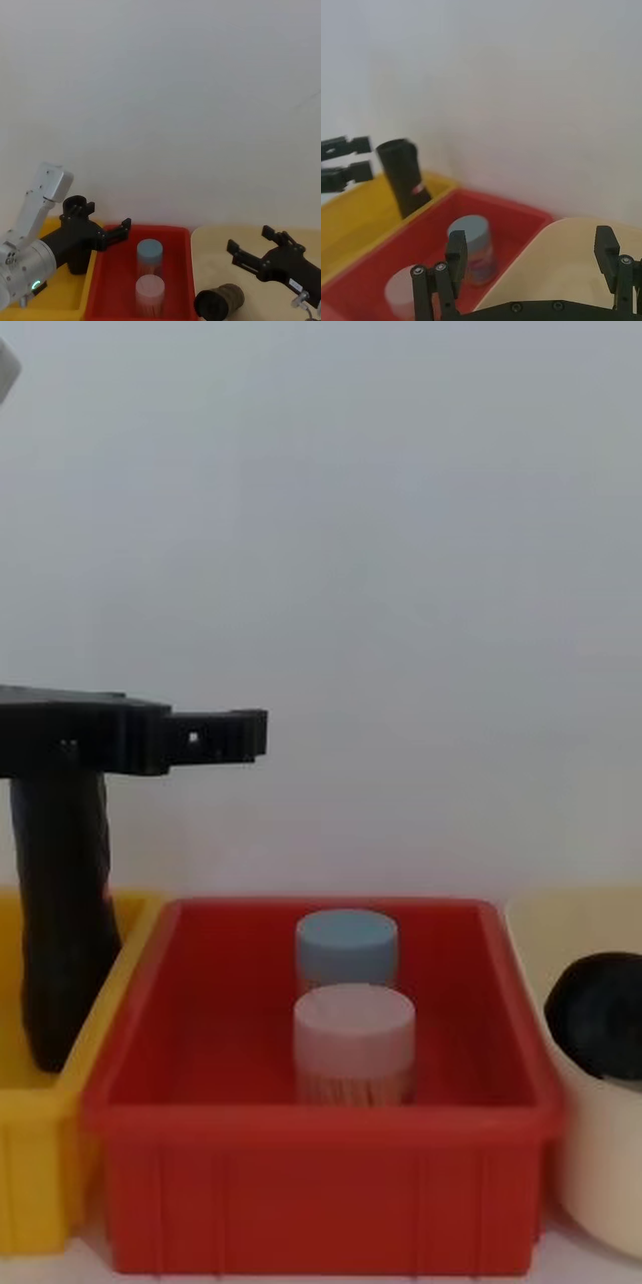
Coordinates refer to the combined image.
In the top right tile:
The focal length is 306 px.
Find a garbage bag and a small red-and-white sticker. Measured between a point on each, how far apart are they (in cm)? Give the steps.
Garbage bag: at (402, 175), depth ≈ 42.5 cm
Small red-and-white sticker: at (418, 189), depth ≈ 44.8 cm
Gap in the image plane ≈ 2.5 cm
Depth gap = 44.8 − 42.5 = 2.3 cm
Total distance = √(gap in the image plane² + depth gap²) = √(2.5² + 2.3²) = 3.4 cm
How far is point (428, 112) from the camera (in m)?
0.475
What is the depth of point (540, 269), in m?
0.365
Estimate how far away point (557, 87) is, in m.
0.330
